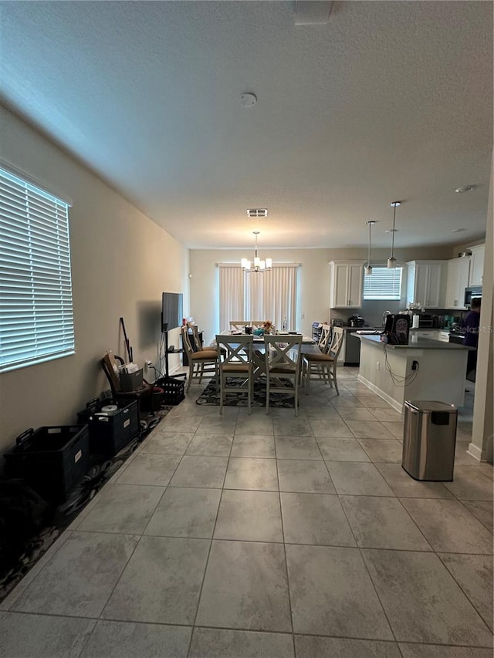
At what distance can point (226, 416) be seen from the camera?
3.42 metres

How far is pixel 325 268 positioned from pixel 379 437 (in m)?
4.55

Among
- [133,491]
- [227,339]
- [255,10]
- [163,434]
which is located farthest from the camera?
[227,339]

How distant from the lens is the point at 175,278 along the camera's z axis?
226 inches

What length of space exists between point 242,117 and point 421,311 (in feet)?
19.5

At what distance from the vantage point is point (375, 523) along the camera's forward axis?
177 centimetres

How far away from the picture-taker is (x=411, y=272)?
6.34 m

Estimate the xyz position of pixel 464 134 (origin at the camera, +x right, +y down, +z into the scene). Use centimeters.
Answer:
(163, -146, 211)

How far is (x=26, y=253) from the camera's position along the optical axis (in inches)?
84.6

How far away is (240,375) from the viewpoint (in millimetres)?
3594

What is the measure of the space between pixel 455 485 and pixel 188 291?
598cm

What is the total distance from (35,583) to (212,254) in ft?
20.6

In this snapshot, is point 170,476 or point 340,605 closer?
point 340,605

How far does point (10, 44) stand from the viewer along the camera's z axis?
4.72ft

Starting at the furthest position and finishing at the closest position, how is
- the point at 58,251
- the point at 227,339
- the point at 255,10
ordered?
1. the point at 227,339
2. the point at 58,251
3. the point at 255,10

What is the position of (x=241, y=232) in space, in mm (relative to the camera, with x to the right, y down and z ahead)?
(-90, -1726, 5035)

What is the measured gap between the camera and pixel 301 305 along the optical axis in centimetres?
676

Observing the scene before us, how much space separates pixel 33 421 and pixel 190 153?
252 cm

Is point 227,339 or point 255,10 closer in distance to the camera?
point 255,10

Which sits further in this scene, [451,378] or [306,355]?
[306,355]

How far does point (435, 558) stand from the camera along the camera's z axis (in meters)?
1.53

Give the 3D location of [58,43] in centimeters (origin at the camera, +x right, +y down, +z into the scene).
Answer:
(-96, -145, 143)

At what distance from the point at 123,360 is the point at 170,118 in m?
2.57
